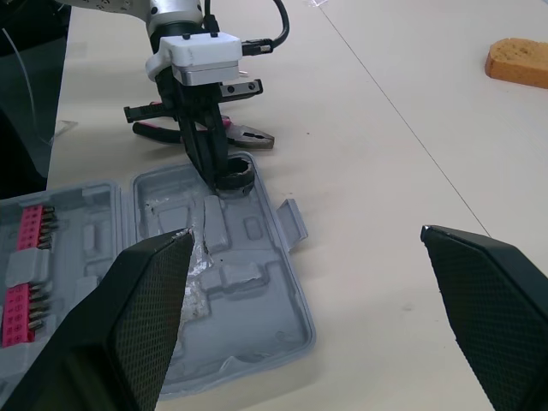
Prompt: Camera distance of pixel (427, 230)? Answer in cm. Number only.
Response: 9.4

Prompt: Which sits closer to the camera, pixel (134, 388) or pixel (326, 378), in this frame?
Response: pixel (134, 388)

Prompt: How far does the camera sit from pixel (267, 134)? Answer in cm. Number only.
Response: 36.0

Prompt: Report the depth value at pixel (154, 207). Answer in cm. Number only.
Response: 30.6

